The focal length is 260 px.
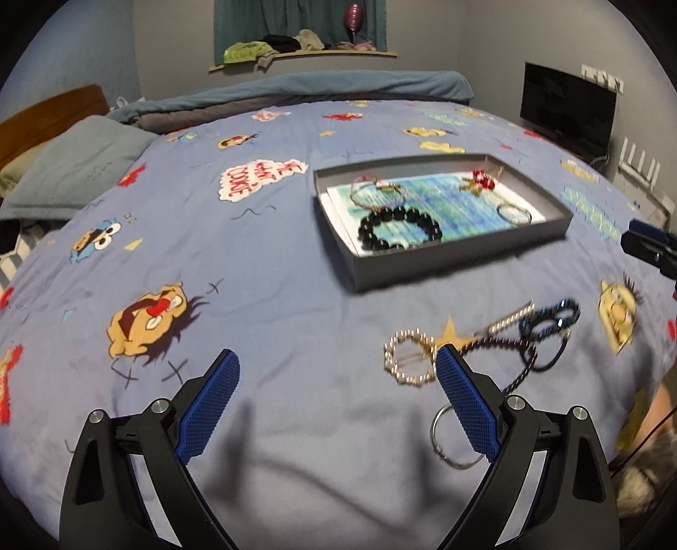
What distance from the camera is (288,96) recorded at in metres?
0.918

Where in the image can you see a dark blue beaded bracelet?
(550, 321)

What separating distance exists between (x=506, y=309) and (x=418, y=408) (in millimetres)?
111

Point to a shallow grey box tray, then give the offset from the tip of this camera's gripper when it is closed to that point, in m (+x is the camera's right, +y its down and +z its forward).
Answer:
(460, 262), offset (0.109, -0.050, 0.083)

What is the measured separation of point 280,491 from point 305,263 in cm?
18.5

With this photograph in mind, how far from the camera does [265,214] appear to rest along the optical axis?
29.9 centimetres

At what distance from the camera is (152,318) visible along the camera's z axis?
0.623 ft

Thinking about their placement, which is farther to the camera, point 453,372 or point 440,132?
point 440,132

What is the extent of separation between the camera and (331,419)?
13.7cm

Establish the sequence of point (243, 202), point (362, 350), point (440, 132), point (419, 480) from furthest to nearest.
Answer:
point (440, 132) → point (243, 202) → point (362, 350) → point (419, 480)

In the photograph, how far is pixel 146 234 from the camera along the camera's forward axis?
0.288m

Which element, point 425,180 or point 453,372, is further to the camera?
point 425,180

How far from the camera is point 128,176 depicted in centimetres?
46.6

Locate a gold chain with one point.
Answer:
(505, 322)

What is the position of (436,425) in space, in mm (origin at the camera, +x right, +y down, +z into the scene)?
(61, 91, 135)

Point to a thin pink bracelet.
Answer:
(376, 193)

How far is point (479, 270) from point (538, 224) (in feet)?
0.302

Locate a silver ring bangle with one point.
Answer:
(455, 440)

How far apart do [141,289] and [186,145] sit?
1.986 ft

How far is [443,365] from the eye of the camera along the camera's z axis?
0.333 feet

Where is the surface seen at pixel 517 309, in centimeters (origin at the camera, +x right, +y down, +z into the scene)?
(14.9, 2.5, 17.9)

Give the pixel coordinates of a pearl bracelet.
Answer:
(409,360)

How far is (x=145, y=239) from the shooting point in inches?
11.03
